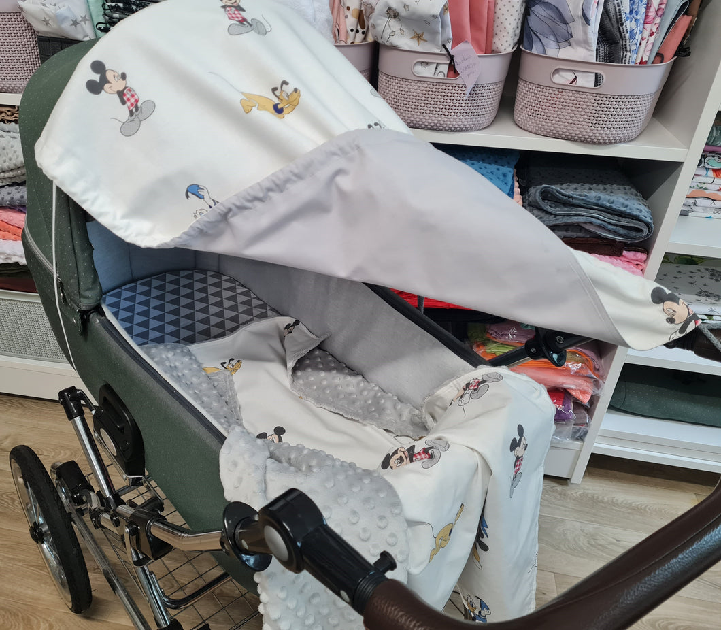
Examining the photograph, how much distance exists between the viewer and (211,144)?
0.67 m

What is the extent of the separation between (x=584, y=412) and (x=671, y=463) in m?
0.26

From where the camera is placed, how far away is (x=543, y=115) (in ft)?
3.63

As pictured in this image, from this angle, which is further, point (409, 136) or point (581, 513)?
point (581, 513)

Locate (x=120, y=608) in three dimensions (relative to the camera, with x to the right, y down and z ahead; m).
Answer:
(-0.47, 0.58, 1.15)

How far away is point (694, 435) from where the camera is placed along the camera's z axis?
4.62ft

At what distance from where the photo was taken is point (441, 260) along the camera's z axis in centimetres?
60

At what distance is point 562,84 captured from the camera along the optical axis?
41.7 inches

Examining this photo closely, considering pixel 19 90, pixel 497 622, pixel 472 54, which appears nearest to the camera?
pixel 497 622

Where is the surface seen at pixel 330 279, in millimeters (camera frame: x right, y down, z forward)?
(-54, -62, 1043)

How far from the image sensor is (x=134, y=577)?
1.06m

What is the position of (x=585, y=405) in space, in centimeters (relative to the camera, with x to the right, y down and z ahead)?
(53, 21, 138)

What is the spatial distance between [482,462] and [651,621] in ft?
2.68

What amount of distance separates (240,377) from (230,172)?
50 cm

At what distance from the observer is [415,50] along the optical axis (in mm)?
1059

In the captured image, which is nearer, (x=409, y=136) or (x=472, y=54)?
(x=409, y=136)

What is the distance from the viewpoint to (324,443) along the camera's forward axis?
3.10 feet

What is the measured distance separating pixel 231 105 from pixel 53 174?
8.5 inches

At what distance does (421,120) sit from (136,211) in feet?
2.13

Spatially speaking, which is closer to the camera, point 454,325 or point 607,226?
point 607,226

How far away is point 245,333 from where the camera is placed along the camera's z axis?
1.11m

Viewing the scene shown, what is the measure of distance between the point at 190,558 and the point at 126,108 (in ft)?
2.99

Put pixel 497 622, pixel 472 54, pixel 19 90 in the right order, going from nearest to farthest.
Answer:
pixel 497 622, pixel 472 54, pixel 19 90
